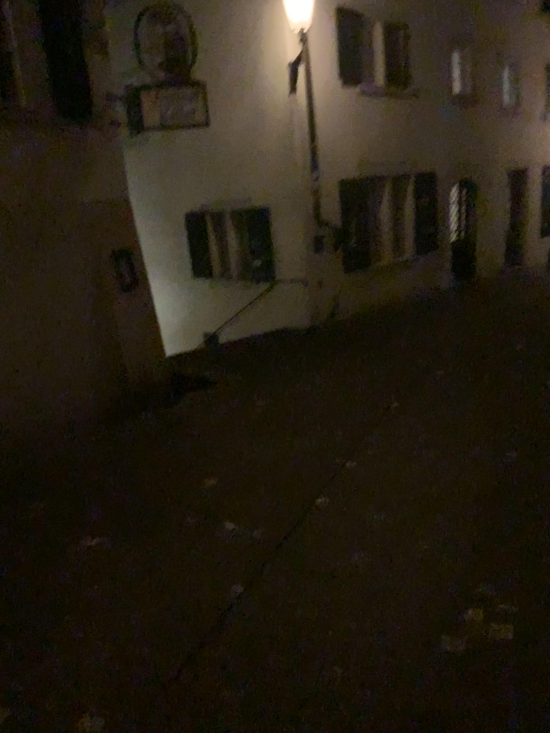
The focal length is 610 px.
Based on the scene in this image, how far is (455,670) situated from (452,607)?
1.39 feet

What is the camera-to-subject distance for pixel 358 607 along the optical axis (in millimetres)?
2689

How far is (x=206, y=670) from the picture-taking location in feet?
7.70

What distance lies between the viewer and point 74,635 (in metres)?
2.57

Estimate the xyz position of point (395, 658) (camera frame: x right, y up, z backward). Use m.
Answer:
(0.46, -1.14, -2.32)

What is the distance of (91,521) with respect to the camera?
12.2 feet

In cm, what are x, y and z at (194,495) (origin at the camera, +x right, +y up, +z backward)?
(-53, -92, -410)

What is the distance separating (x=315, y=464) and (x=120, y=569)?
75.6 inches

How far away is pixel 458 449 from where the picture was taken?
4.71 metres

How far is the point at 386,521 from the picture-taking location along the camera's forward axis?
358 cm

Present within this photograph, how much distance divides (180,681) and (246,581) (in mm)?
752

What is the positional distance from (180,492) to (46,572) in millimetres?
1176

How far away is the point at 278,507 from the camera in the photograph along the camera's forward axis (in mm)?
3908

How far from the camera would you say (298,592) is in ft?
9.37

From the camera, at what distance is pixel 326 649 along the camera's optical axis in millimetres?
2406

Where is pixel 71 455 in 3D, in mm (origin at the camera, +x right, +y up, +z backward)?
(-1613, -773, -4875)

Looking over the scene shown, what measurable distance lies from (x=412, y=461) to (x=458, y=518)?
1066 millimetres
